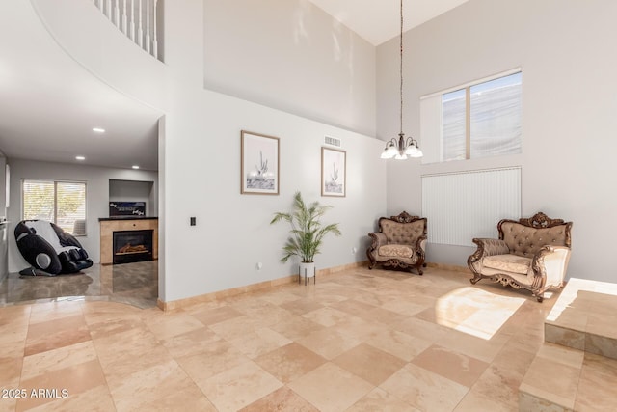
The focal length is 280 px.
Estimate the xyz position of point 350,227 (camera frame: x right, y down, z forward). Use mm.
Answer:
(911, 461, 6141)

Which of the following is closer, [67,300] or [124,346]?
[124,346]

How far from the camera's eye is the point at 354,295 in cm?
421

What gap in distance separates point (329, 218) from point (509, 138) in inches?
144

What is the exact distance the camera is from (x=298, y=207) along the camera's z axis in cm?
510

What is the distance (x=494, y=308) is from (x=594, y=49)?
434 centimetres

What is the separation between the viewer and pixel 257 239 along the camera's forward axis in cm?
455

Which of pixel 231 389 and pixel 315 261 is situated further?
pixel 315 261

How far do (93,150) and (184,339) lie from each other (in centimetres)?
455

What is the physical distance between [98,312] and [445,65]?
753cm

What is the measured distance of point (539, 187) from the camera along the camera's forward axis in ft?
15.9

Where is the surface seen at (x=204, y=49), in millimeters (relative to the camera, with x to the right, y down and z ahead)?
(-1573, -2370, 4289)

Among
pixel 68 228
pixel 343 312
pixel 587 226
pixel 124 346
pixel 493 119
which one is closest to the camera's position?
pixel 124 346

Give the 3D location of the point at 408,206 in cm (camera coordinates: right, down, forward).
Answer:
(234, 2, 664)

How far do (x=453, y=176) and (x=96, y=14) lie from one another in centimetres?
607

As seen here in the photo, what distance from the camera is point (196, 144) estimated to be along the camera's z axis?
3857 mm

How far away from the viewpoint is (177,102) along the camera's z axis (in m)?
3.71

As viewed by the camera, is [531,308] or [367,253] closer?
[531,308]

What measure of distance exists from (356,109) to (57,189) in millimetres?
7357

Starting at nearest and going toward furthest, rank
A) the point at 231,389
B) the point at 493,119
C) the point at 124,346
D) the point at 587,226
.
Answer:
the point at 231,389
the point at 124,346
the point at 587,226
the point at 493,119

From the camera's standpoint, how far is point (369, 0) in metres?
5.72

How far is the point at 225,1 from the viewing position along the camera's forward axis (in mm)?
4504

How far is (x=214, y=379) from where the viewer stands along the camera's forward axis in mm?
2123
